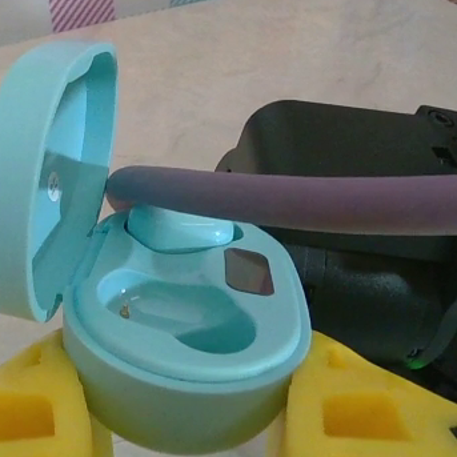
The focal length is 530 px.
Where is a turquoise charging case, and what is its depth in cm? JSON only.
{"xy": [188, 331], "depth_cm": 8.0}
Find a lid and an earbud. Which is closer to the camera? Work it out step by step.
Lid: pixel (31, 145), depth ≈ 6.2 cm
Earbud: pixel (164, 231), depth ≈ 9.7 cm
Depths: 6.2 < 9.7
Closer to the camera: lid
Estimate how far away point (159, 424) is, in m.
0.070
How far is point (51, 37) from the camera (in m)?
0.645
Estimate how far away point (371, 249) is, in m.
0.123
